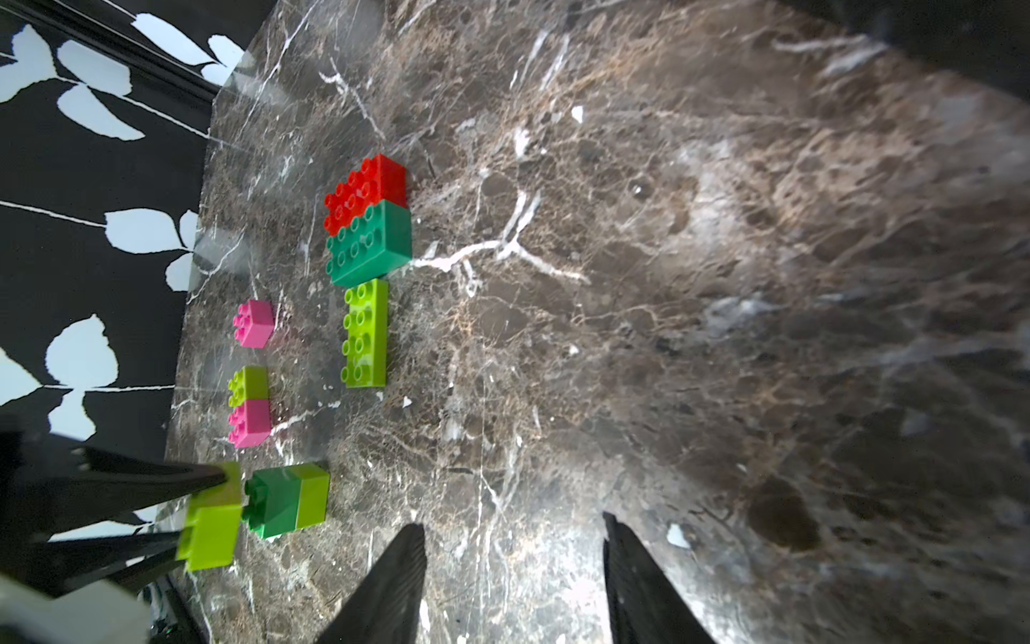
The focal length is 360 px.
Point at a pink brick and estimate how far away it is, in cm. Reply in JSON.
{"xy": [256, 322], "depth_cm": 34.2}
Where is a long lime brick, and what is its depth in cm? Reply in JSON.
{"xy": [366, 333], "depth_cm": 22.8}
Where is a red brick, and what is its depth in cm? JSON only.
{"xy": [368, 187], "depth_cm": 21.8}
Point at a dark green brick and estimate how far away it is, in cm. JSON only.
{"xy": [370, 245], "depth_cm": 21.1}
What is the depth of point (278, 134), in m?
0.409
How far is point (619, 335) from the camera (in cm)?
13.5
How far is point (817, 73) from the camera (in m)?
0.107
